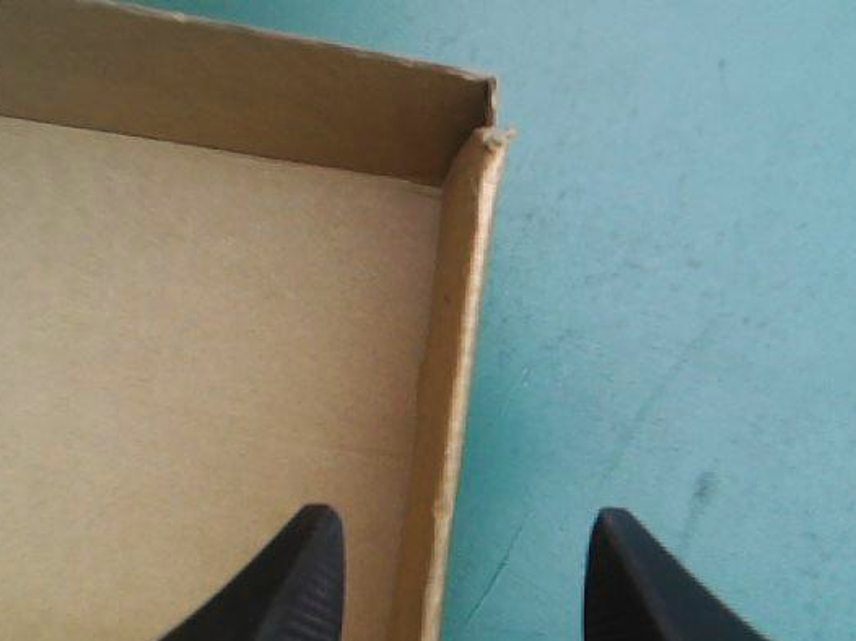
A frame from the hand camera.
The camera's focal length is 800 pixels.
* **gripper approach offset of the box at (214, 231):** 16.1 cm.
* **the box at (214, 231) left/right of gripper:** Left.
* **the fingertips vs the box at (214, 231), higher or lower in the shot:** Lower.
